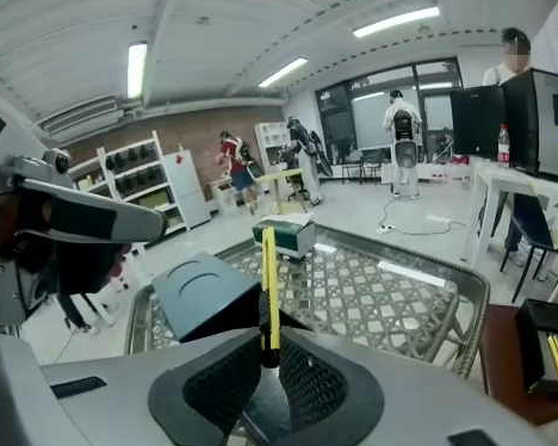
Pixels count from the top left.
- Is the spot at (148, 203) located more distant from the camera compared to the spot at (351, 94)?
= No.
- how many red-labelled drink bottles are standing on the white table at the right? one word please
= one
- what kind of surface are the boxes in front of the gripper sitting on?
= a table with a diamond lattice pattern
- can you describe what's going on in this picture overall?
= a gripper is holding a thin yellow stick upright over a table with a diamond lattice pattern, where a dark blue-grey box and a smaller box are sitting. behind it is a bright white room with several people standing around, some wearing gear on their backs. there are shelves along the left side and big windows at the back.
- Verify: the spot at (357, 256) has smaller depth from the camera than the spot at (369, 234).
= Yes.
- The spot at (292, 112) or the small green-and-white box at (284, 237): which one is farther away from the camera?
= spot at (292, 112)
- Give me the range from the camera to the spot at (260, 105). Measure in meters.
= 4.57
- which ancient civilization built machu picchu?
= the inca built machu picchu in the 15th century.
